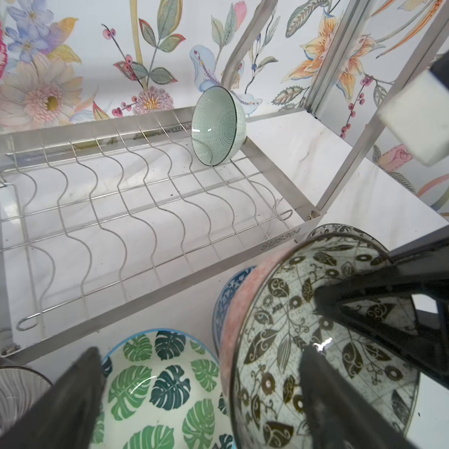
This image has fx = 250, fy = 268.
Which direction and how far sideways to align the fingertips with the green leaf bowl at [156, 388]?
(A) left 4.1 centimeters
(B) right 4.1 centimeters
A
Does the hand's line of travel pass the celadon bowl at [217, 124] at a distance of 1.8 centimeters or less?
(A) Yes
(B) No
B
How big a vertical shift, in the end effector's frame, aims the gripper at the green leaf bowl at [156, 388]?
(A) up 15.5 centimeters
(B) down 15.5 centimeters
B
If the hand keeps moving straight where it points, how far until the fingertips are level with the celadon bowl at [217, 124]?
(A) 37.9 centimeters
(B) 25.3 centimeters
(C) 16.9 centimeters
A
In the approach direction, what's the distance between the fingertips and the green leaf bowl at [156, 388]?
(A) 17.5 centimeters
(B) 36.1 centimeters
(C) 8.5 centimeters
C
